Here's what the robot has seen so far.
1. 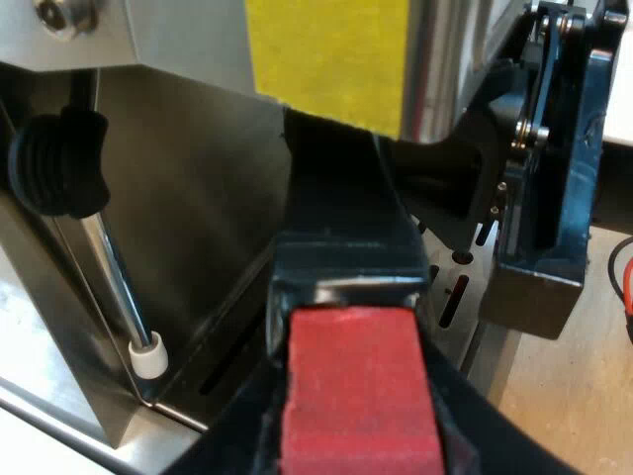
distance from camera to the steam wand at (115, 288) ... 7.8 inches
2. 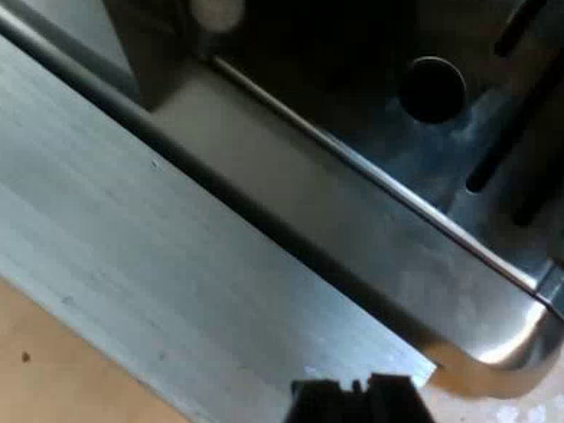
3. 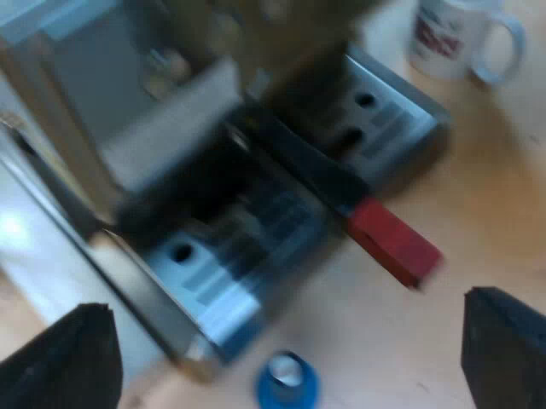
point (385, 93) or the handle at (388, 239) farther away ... Point (385, 93)
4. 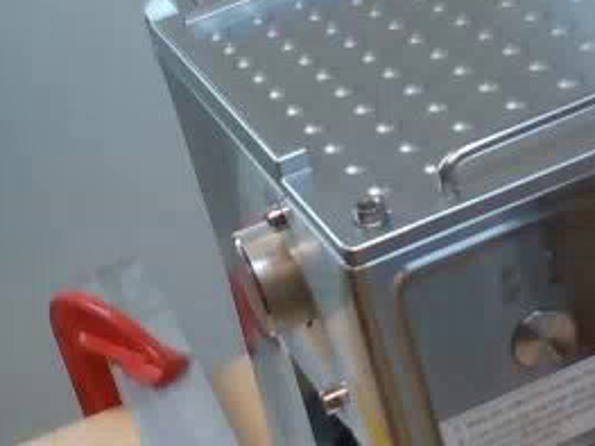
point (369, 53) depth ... 19.3 inches
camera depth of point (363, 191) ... 15.9 inches
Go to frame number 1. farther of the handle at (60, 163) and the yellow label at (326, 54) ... The handle
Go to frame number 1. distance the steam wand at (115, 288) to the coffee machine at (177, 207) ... 1.7 inches
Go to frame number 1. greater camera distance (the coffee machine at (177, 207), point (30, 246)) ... The coffee machine at (177, 207)
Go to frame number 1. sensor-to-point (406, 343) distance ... 3.6 inches
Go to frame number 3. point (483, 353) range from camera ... 4.3 inches
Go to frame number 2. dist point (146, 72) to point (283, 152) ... 1.6 inches
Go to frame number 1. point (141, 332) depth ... 8.7 inches
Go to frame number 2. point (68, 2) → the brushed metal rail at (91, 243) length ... 2.5 inches
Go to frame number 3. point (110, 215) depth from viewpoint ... 9.0 inches
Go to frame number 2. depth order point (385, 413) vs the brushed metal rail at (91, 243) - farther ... The brushed metal rail at (91, 243)
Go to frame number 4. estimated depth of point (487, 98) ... 17.2 inches
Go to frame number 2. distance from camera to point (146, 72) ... 8.7 inches
